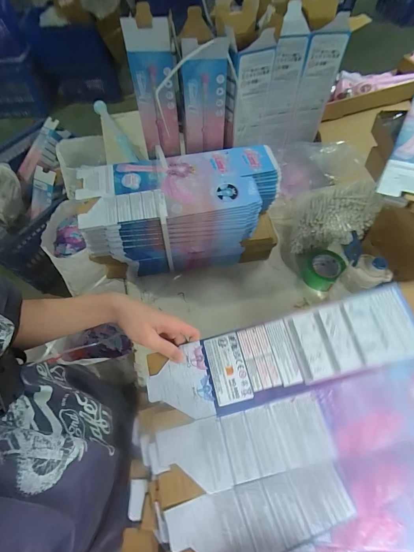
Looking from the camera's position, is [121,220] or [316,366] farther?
[121,220]

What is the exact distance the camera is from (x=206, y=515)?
0.346 meters

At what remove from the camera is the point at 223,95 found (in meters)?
0.786

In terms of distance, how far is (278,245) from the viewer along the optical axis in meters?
0.875

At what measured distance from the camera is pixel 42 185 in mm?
1540

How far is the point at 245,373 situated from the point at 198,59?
74.6cm

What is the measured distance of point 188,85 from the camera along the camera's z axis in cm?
76.4

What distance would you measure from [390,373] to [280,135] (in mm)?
889

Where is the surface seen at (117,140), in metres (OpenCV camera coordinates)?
(-0.372, -0.564, 1.202)

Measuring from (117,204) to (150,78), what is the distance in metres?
0.381

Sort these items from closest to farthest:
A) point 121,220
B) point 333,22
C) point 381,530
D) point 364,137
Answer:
point 381,530, point 121,220, point 333,22, point 364,137

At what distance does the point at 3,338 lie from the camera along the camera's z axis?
0.284 meters

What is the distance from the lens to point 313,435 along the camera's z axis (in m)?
0.371

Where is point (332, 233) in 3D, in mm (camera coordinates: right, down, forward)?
(370, -124, 847)

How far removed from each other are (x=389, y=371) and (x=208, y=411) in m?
0.251

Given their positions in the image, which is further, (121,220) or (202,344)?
(121,220)

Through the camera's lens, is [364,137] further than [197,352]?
Yes

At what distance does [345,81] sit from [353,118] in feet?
0.824

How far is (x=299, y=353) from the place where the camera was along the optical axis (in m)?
0.411

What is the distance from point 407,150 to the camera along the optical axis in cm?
52.7

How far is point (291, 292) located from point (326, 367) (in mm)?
428

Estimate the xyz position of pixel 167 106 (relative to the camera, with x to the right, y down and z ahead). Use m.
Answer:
(-0.116, -0.498, 0.847)

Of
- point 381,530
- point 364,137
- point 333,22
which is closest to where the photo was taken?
point 381,530
